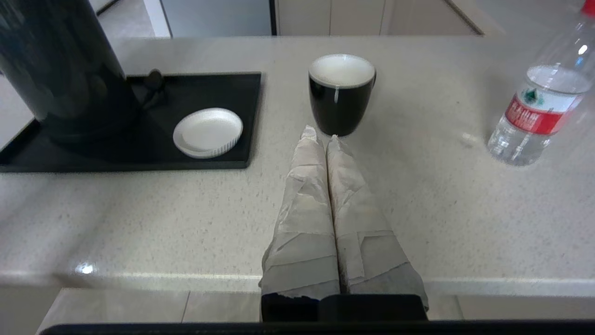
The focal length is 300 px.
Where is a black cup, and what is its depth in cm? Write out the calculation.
Pixel: (341, 73)
Edge pixels: (342, 54), (342, 135)
Apparent span = 135 - 54 = 81 px
Actual span ≈ 11.2 cm
Distance from the camera = focal length * actual span / apparent span = 300 * 11.2 / 81 = 41.5 cm
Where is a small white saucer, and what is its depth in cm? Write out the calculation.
Pixel: (207, 131)
Edge pixels: (174, 141), (242, 124)
Apparent span = sqrt((242 - 174)^2 + (141 - 124)^2) = 70 px
Actual span ≈ 9.6 cm
Distance from the camera = focal length * actual span / apparent span = 300 * 9.6 / 70 = 41.1 cm
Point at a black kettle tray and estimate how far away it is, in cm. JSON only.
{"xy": [139, 149], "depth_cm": 41.0}
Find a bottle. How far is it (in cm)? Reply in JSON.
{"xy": [554, 87], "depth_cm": 32.3}
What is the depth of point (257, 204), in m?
0.351
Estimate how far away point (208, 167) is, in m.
0.384
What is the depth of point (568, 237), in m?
0.333
